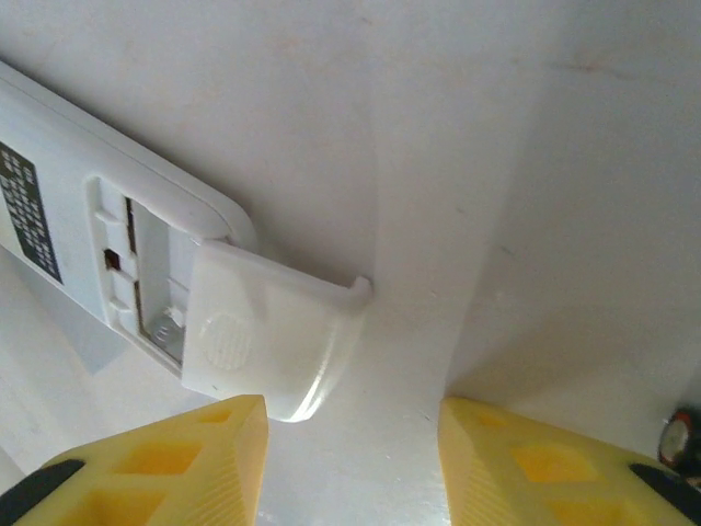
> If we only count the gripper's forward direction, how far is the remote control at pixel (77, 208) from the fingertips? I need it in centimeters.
The remote control at pixel (77, 208) is 1.8cm ahead.
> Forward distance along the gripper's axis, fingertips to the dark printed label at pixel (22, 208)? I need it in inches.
The dark printed label at pixel (22, 208): 1.2in.
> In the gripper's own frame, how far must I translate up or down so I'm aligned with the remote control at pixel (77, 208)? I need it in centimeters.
For the arm to point straight at the remote control at pixel (77, 208), its up/down shift in the gripper's frame is 4.2cm up.
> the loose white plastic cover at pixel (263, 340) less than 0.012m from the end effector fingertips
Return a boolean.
False
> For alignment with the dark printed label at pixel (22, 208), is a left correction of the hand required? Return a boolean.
True
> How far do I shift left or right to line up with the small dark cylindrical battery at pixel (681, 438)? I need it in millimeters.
50mm to the right, roughly.
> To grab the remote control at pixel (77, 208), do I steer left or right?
The remote control at pixel (77, 208)? left.
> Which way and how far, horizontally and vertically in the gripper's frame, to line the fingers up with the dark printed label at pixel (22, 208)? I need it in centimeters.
Move the gripper 8.2cm to the left and 3.7cm up.
